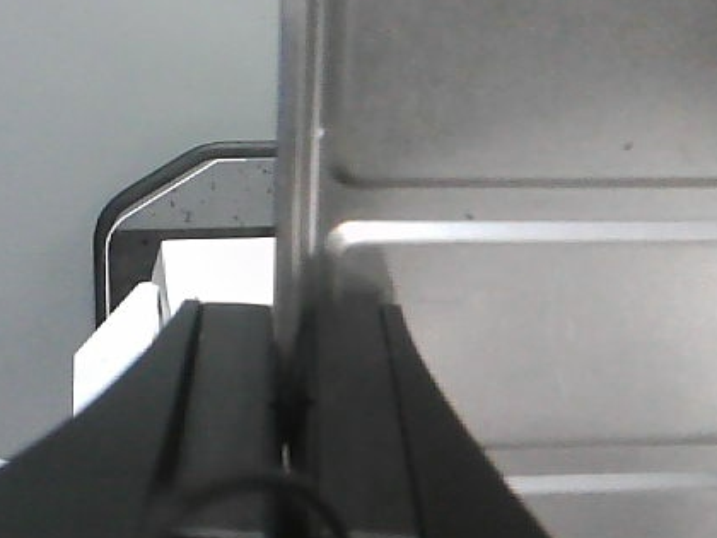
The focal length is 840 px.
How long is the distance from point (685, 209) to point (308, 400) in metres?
0.081

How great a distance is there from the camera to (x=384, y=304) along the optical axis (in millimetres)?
127

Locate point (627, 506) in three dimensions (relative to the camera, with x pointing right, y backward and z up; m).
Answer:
(0.048, -0.164, -0.042)

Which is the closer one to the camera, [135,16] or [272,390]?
[272,390]

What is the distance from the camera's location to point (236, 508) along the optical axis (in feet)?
0.281

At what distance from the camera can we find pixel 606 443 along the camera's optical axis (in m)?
0.161

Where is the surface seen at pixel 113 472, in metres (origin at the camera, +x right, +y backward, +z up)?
(-0.023, -0.079, -0.019)

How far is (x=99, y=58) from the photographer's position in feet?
3.056

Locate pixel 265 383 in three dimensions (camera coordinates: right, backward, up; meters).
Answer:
(-0.012, -0.110, -0.015)

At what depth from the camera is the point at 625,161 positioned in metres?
0.143

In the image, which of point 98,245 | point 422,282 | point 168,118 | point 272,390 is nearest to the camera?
point 272,390

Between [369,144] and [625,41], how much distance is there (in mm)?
42

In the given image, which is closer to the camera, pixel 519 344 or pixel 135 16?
pixel 519 344

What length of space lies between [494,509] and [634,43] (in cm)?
8.2

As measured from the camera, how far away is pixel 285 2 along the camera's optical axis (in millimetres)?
119

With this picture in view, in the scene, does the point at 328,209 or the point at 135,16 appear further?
the point at 135,16

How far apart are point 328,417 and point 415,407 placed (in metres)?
0.010

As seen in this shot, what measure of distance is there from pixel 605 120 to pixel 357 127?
0.040m

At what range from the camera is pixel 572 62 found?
0.132 meters

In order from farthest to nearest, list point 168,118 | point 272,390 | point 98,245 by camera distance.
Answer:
1. point 168,118
2. point 98,245
3. point 272,390

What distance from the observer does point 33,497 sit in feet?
0.237

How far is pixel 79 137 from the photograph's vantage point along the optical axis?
953mm
